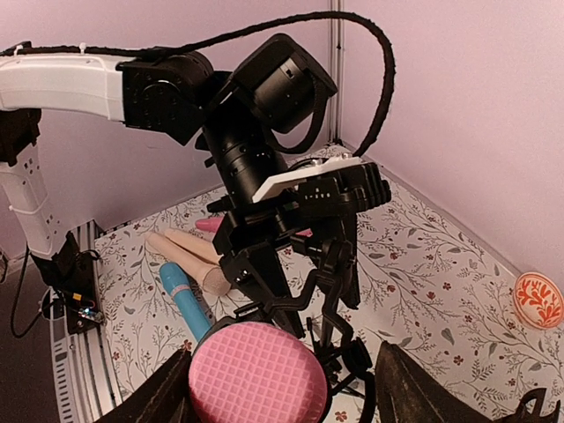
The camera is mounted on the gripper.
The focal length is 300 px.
### Checking: how far is the surface at [507, 403] from my camera right now? Round it. Say it as you would aloud.
thirty centimetres

### Please report the distance between the lens and the surface at [377, 184]. Round it. Say it as you would aloud.
sixteen centimetres

### Work out which of the surface at [41, 270] and the surface at [66, 114] is closer to the camera.
the surface at [41, 270]

### Does the surface at [122, 117] appear deeper in the image than the surface at [122, 185]?
no

### What's the camera depth reading for the surface at [87, 320]? Round it. Say it as you would aloud.
forty-four centimetres

